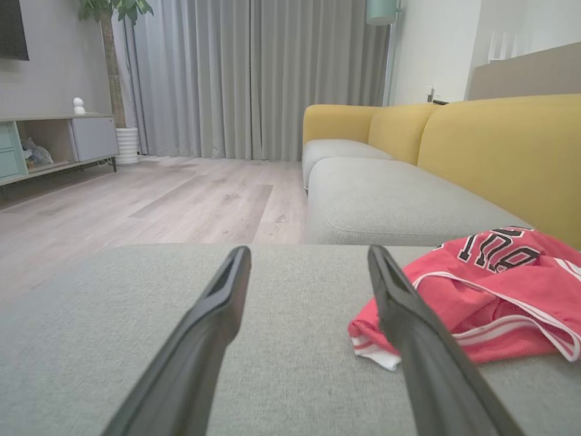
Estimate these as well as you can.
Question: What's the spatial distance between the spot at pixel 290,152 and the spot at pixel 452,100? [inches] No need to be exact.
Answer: about 85 inches

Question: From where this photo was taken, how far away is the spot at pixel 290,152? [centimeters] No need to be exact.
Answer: about 375 centimeters

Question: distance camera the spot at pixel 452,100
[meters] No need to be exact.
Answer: about 1.85 meters

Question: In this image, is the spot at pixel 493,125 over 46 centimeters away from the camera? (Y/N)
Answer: Y

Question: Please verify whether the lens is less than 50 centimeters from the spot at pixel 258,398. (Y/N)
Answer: Y

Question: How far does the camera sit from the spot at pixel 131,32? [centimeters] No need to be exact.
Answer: about 340 centimeters

